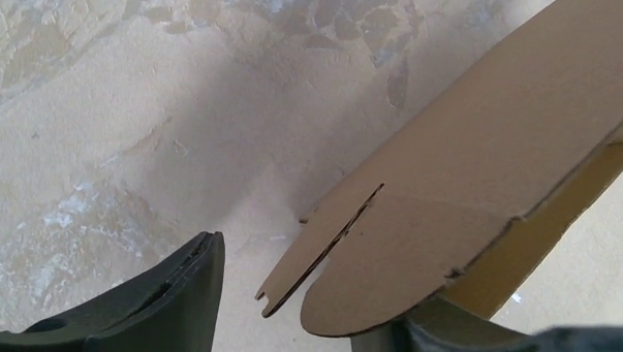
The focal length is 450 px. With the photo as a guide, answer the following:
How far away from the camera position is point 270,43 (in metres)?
0.26

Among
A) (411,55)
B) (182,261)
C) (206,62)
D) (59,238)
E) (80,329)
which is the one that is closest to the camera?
(80,329)

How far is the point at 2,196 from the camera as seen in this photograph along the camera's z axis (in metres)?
0.22

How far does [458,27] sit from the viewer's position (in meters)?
0.29

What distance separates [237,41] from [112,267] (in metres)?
0.14

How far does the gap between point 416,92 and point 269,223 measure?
0.12m

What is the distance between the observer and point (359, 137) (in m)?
0.27

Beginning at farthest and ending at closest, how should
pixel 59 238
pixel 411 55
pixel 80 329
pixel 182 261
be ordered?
1. pixel 411 55
2. pixel 59 238
3. pixel 182 261
4. pixel 80 329

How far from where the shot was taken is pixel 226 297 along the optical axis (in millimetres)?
241

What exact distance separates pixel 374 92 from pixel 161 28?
0.13 meters

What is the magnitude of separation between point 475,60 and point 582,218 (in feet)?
0.42

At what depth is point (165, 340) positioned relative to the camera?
8.5cm

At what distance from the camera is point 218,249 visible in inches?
5.35

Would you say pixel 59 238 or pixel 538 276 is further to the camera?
pixel 538 276

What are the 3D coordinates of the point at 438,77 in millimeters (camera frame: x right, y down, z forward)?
(80, -62, 281)

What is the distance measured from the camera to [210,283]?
125 millimetres

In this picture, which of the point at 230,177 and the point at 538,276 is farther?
the point at 538,276

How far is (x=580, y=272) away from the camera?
0.29 metres

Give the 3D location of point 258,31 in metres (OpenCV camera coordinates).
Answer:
(-0.031, -0.084, 0.257)

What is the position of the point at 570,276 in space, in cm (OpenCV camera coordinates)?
(17.0, 6.5, 29.2)

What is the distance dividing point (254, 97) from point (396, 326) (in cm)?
19.3
